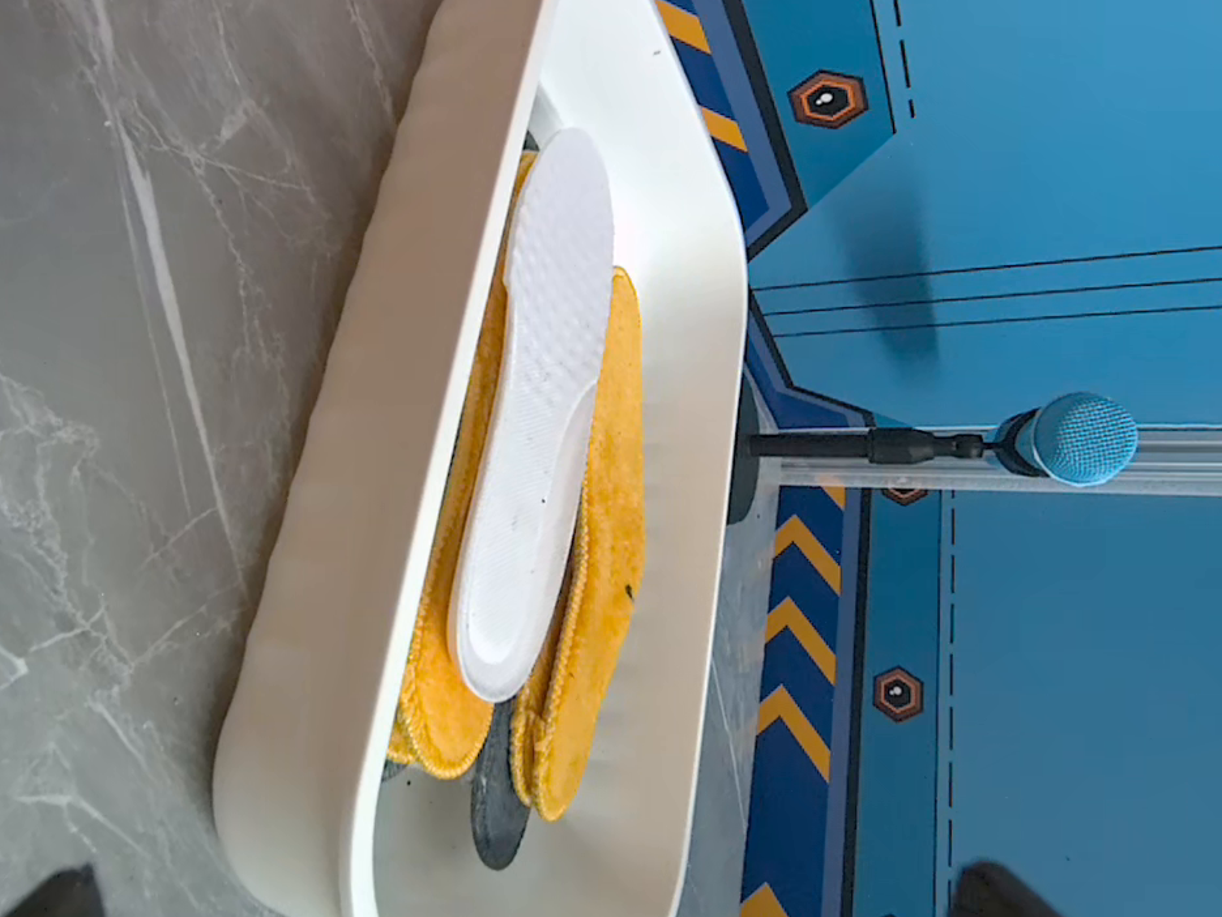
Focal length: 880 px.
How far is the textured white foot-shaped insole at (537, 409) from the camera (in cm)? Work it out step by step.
Actual size ≈ 22.0 cm
Edges: (492, 700), (581, 131)
Apparent size = √((581 − 492)² + (700 − 131)²) = 576 px
Depth = focal length × actual size ÷ apparent size = 880 × 22.0 ÷ 576 = 33.6 cm
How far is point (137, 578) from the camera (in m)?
0.23
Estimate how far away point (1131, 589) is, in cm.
75.9
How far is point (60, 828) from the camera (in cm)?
21.5
